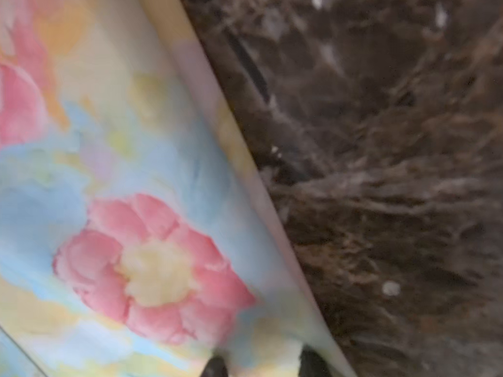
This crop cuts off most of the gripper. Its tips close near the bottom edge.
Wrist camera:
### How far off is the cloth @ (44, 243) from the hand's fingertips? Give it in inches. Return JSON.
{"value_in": 2.9}

